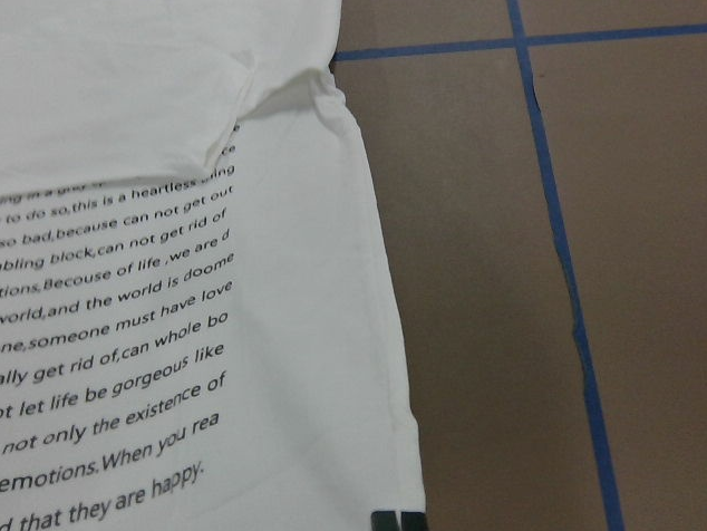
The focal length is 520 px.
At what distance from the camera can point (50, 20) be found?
0.430m

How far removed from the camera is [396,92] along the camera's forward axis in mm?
431

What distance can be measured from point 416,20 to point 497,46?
75 mm

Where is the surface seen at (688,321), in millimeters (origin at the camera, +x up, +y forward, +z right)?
(-39, 355, 231)

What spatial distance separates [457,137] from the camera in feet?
1.356

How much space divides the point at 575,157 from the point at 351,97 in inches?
7.32

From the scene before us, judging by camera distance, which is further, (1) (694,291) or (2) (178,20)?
(2) (178,20)

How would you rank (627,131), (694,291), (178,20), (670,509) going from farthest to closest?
(178,20) → (627,131) → (694,291) → (670,509)

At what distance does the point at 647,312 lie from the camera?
35.9cm

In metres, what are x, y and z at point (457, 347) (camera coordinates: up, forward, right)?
(-0.057, 0.356, 0.072)

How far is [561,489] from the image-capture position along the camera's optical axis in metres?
0.324

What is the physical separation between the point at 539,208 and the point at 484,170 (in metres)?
0.051

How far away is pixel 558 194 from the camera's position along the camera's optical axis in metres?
0.392

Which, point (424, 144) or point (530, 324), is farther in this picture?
point (424, 144)

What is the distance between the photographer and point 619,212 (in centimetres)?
38.5

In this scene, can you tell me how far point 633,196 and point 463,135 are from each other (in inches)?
5.38

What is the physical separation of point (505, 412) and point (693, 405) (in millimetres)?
122

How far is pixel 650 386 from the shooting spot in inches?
13.45

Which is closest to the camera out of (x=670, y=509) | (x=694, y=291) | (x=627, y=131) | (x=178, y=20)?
(x=670, y=509)

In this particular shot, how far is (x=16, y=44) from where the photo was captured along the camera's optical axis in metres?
0.414

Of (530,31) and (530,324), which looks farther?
(530,31)

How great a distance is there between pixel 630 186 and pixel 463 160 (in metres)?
0.127

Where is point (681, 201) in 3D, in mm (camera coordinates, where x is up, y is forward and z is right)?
(48, 387, 247)
